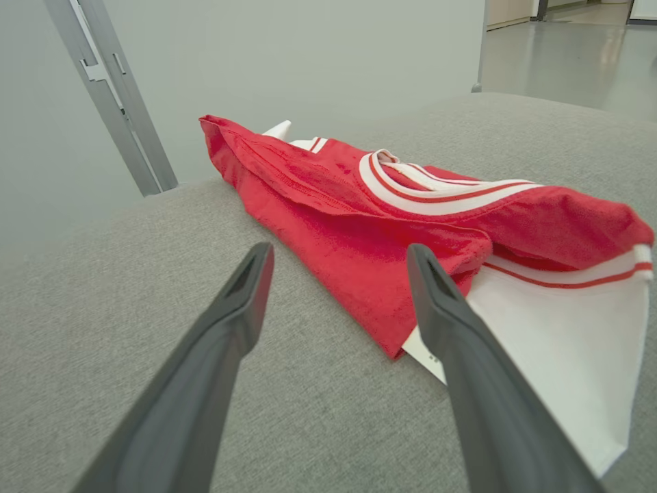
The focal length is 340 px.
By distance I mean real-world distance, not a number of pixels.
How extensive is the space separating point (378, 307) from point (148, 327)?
0.499ft

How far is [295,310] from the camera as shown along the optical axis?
217mm

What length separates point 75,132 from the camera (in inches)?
23.00

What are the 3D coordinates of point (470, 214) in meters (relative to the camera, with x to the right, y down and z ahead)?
(0.085, -0.019, 0.198)

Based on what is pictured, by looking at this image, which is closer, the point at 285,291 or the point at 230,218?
the point at 285,291

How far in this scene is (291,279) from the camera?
9.37 inches

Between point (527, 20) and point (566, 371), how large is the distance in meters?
4.715

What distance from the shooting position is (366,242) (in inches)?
8.83

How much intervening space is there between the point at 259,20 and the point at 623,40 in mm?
3247

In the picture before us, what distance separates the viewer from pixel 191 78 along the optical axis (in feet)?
2.097

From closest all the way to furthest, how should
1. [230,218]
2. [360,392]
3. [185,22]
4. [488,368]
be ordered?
[488,368]
[360,392]
[230,218]
[185,22]

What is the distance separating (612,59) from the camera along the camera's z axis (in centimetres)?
209.7

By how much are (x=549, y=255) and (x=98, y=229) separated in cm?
39.8

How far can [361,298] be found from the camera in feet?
0.654

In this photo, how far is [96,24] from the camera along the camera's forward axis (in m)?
0.527

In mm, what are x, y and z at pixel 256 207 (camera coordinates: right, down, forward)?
(-61, -34, 284)

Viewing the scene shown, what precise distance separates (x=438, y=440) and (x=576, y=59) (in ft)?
9.762

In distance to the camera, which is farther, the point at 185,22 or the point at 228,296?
the point at 185,22

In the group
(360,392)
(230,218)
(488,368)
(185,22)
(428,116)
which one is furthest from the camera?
(185,22)

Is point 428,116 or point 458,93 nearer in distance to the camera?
point 428,116

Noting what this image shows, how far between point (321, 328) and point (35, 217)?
692 mm

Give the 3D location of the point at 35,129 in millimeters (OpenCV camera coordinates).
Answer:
(-505, -201, 551)

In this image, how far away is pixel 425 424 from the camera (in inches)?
6.38
